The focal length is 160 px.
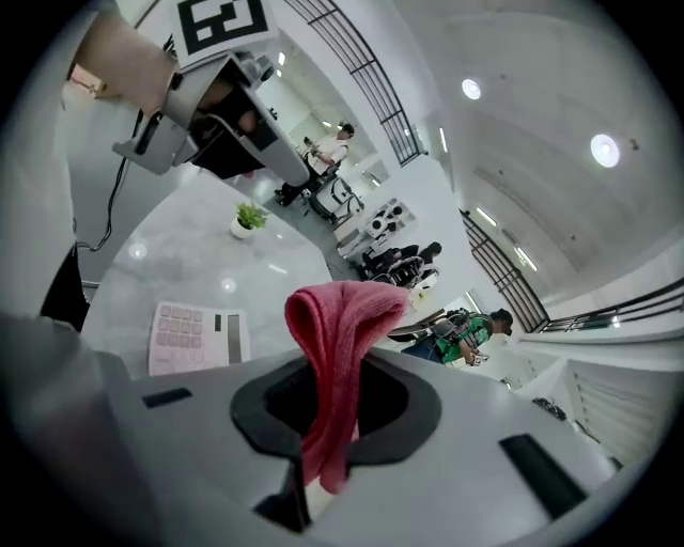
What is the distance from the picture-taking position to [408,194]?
3.614 meters

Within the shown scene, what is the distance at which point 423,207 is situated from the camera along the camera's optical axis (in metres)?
3.371

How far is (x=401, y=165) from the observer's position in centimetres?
422.1

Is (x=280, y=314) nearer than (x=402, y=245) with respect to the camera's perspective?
Yes

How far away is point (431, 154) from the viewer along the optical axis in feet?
15.248

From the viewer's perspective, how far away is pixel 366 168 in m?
4.023

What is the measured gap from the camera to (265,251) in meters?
0.471

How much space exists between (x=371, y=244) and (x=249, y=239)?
10.631 feet

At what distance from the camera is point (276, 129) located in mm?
100

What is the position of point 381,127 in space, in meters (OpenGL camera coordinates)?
(1.026, 3.647, -3.338)

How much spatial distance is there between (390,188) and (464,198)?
4675 mm

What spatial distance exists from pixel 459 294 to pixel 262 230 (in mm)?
3391

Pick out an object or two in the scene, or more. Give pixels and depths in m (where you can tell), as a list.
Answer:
- cloth (338,363)
- plant (248,220): 0.382 m
- calculator (199,335): 0.186 m

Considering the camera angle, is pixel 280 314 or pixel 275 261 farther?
pixel 275 261

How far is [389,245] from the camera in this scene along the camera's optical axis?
11.928 feet

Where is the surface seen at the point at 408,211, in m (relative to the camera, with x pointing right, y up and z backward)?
(1.598, 1.355, -3.548)

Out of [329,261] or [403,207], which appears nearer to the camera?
[329,261]

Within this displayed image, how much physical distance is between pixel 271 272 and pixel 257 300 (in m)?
0.114
